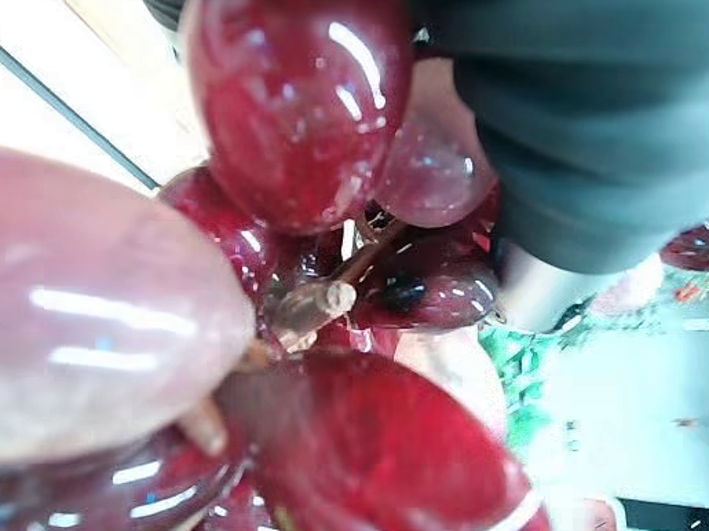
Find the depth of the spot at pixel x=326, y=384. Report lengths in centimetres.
It's roughly 6.5 cm from the lens.

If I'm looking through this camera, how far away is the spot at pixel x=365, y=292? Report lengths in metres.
That's 0.093 m.

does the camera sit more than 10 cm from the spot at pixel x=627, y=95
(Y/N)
N

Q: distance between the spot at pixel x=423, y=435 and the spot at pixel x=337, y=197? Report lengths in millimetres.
Approximately 37 mm.

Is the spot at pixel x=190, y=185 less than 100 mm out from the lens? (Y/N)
Y

